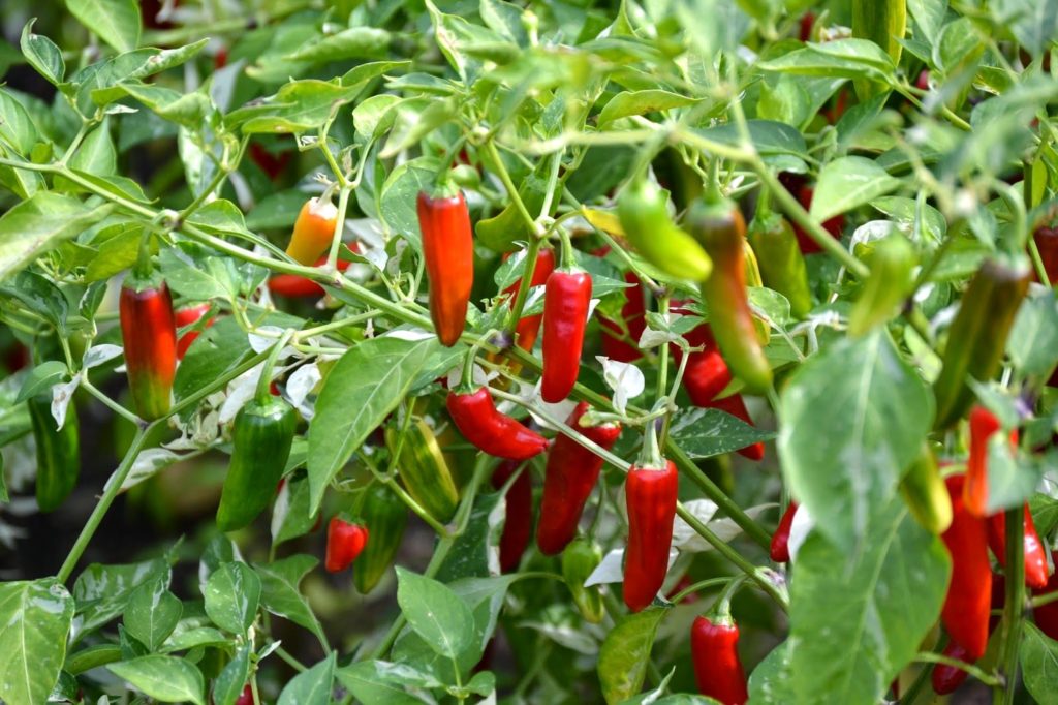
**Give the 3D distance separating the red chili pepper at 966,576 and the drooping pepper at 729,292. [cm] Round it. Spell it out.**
fourteen centimetres

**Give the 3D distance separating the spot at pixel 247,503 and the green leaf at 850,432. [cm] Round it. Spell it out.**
thirty-five centimetres

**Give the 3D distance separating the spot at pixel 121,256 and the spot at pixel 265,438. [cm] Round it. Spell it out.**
ten centimetres

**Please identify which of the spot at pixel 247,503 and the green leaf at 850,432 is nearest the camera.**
the green leaf at 850,432

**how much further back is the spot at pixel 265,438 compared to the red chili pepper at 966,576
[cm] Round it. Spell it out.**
fourteen centimetres

